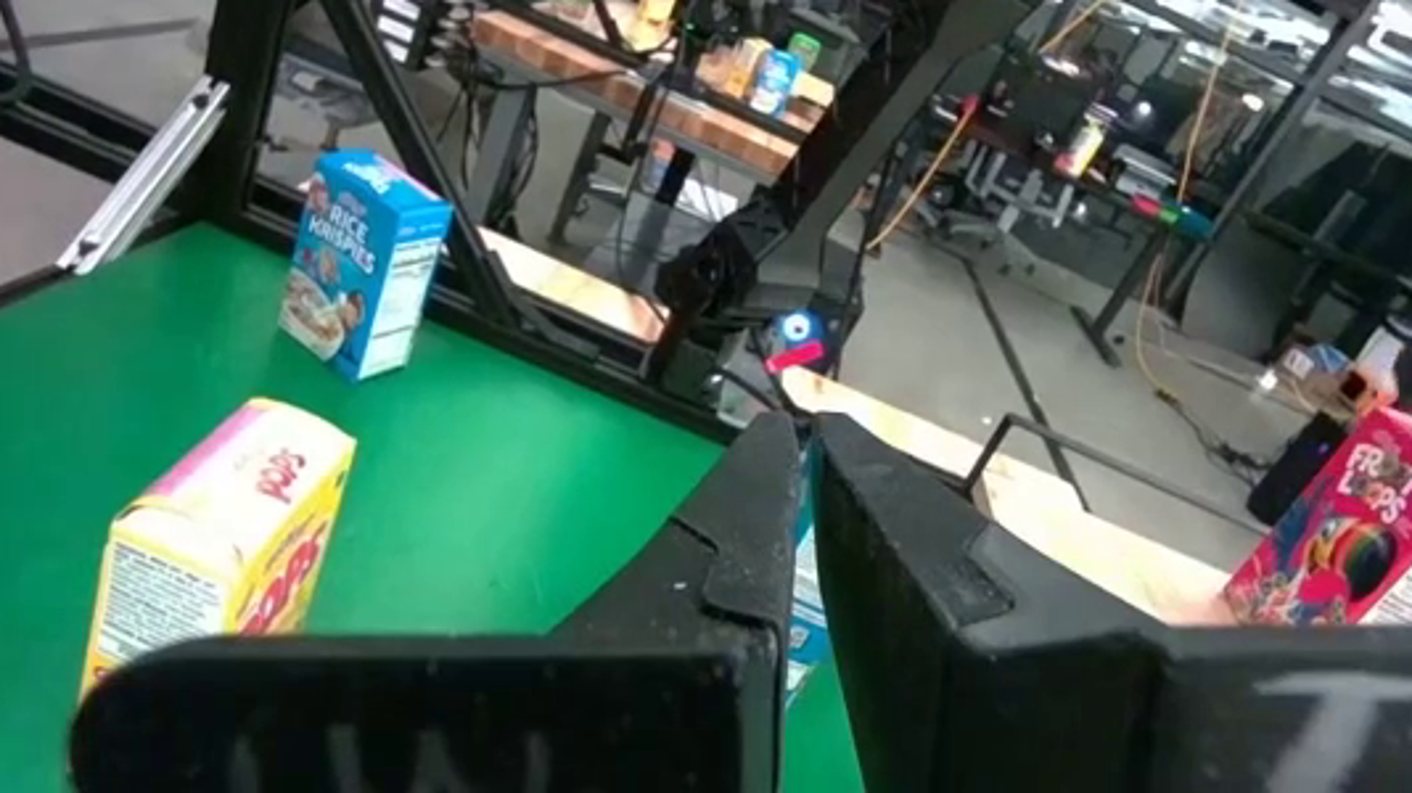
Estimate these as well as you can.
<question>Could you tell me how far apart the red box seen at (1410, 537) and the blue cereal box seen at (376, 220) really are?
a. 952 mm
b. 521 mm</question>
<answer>b.</answer>
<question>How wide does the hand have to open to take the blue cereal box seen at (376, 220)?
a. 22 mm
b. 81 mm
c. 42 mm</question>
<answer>b.</answer>
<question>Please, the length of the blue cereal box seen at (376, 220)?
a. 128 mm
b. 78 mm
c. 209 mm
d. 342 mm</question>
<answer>a.</answer>
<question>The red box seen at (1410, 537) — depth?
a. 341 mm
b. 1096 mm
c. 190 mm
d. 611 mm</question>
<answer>a.</answer>
